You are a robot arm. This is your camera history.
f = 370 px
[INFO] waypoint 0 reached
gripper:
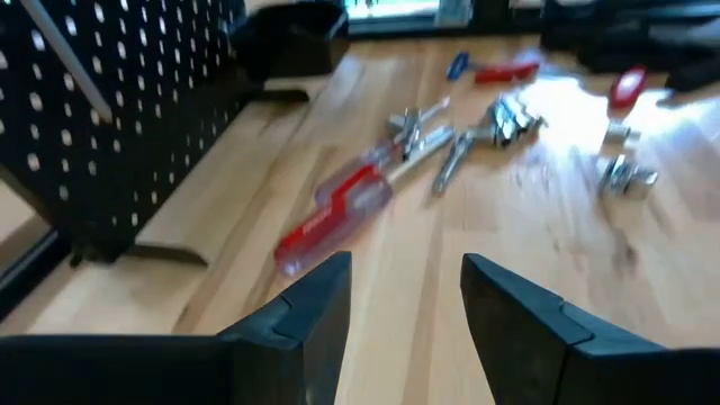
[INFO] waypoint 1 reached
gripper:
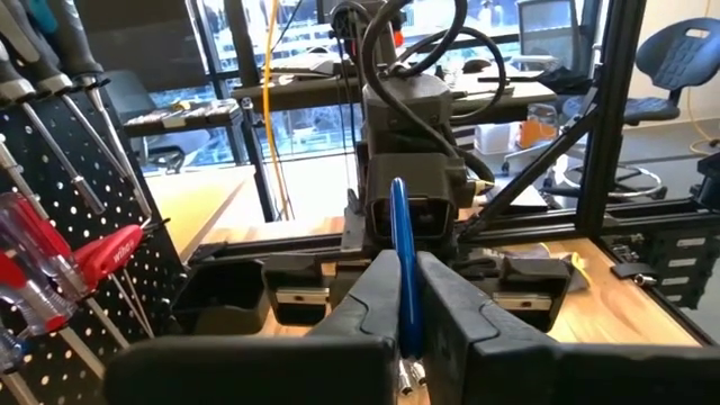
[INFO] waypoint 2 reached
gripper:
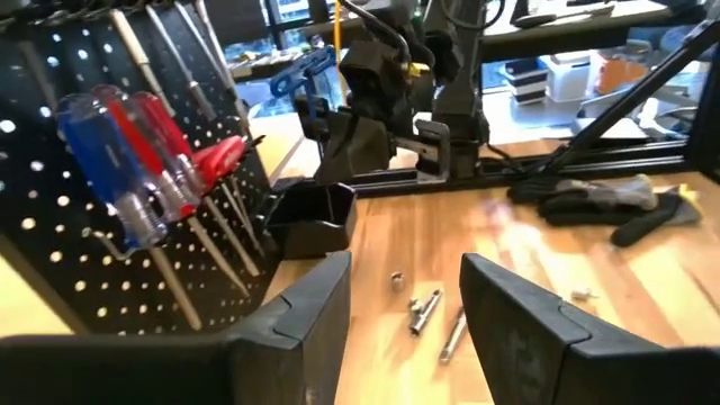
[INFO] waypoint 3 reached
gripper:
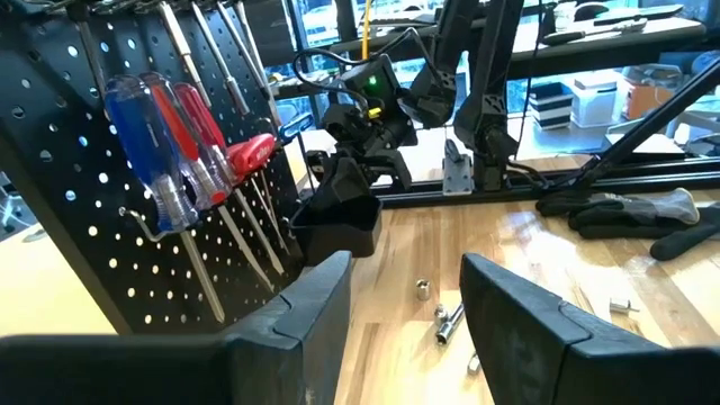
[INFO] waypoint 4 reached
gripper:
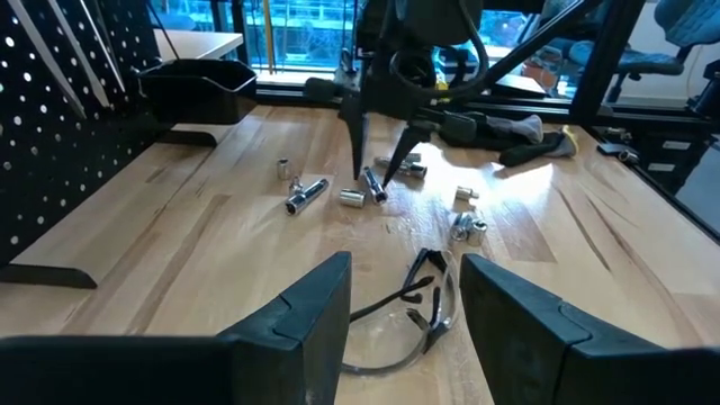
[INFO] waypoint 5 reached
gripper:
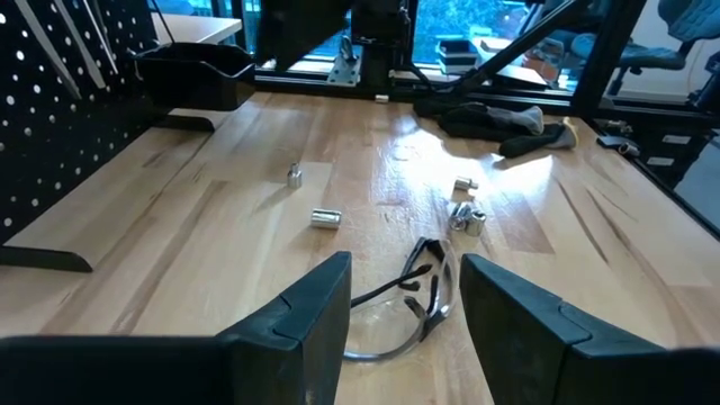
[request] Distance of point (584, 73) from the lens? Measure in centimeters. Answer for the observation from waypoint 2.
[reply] about 264.7 cm
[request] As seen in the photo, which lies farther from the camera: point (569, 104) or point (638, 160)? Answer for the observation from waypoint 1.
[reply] point (638, 160)
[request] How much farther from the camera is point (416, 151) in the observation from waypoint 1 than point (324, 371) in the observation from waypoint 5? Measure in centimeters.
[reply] 17.5 cm
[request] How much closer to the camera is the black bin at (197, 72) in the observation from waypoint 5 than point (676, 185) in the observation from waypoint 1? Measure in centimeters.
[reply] 180.5 cm
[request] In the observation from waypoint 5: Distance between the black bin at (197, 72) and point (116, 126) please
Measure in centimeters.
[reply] about 10.7 cm
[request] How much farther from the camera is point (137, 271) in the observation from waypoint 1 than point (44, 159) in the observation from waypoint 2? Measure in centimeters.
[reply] 18.6 cm
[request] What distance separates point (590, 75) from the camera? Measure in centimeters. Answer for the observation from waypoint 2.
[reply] about 264.8 cm
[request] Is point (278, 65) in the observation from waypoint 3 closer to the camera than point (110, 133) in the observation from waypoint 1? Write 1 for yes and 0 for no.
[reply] 0
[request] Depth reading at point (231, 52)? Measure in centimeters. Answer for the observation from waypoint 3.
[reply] about 36.4 cm
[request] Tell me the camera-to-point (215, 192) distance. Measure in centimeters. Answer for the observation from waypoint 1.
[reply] about 107.4 cm
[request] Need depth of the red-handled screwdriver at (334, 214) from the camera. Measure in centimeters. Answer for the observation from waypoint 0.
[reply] about 27.5 cm
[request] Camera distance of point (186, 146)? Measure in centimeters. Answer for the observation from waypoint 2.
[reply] about 30.8 cm
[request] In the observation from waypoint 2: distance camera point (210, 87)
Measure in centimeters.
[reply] about 37.4 cm
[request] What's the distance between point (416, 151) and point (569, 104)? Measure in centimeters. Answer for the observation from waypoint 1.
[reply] about 201.3 cm
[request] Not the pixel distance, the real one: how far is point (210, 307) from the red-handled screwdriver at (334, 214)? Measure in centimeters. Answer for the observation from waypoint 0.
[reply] about 11.0 cm
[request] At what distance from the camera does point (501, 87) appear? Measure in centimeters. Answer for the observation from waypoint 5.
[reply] about 66.4 cm
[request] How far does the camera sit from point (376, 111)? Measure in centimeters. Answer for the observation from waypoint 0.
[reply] about 42.1 cm
